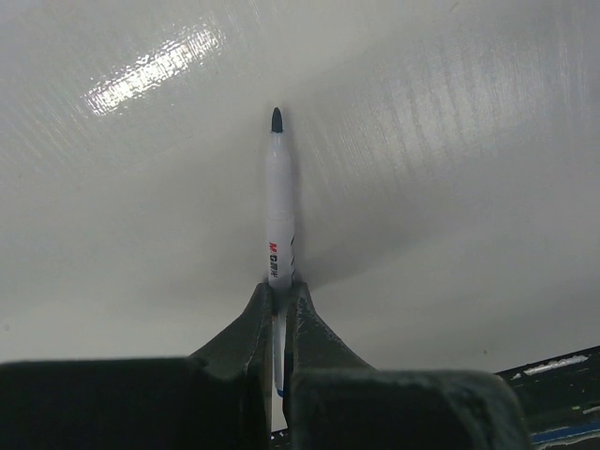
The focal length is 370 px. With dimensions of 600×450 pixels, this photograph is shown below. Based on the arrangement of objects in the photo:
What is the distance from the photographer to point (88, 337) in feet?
0.541

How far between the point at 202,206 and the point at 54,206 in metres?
0.053

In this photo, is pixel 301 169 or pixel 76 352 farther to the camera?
pixel 76 352

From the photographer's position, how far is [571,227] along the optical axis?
13.5 centimetres

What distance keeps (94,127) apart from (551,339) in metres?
0.208

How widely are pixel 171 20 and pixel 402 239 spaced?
103mm

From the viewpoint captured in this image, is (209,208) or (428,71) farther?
(209,208)

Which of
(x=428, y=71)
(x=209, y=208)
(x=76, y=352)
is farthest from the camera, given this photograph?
(x=76, y=352)

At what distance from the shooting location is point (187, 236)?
136 mm

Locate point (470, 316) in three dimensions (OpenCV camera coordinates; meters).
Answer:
(0.073, 0.039, 0.160)

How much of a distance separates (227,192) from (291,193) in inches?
0.88

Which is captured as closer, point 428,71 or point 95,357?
point 428,71

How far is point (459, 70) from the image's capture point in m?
0.105

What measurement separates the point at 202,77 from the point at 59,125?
0.161ft

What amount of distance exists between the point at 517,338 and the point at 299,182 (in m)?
0.129

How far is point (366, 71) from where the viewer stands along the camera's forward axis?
0.106 metres

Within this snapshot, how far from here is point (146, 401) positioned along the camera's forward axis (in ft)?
0.101

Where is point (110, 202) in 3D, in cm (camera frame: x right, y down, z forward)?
(-6.9, -0.9, 12.8)

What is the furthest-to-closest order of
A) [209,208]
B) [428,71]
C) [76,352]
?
[76,352]
[209,208]
[428,71]

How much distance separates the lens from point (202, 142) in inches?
4.58

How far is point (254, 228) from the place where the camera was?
134mm

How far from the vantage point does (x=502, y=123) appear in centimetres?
11.3

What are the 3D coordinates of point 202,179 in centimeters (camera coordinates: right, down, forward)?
(-3.4, -1.6, 12.3)
